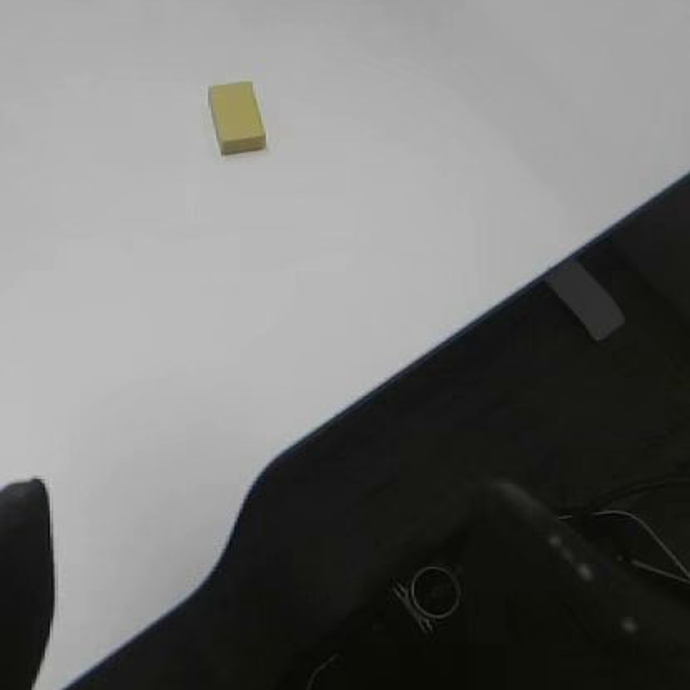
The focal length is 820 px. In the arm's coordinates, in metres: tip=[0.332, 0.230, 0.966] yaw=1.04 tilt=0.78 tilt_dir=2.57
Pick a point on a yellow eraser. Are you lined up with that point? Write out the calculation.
Yellow eraser: at (233, 105)
Going straight down, the gripper lands at: (209, 661)
Gap right in the image ~ -0.001 m
Gap up in the image ~ 0.228 m
Image right, in the arm's axes = (cos(yaw), sin(yaw)) = (cos(1.04), sin(1.04)) = (0.506, 0.862)
Image up, in the arm's axes = (-sin(yaw), cos(yaw)) = (-0.862, 0.506)
Move = gap right * image right + gap up * image up = -0.001 * (0.506, 0.862) + 0.228 * (-0.862, 0.506) = (-0.197, 0.115) m
New position = tip + move = (0.332, 0.230) + (-0.197, 0.115) = (0.135, 0.345) m
Length of the move = sqrt((-0.197)**2 + 0.115**2) = 0.228 m
Lined up (within 0.02 m)? 0.228 >= 0.02, so no
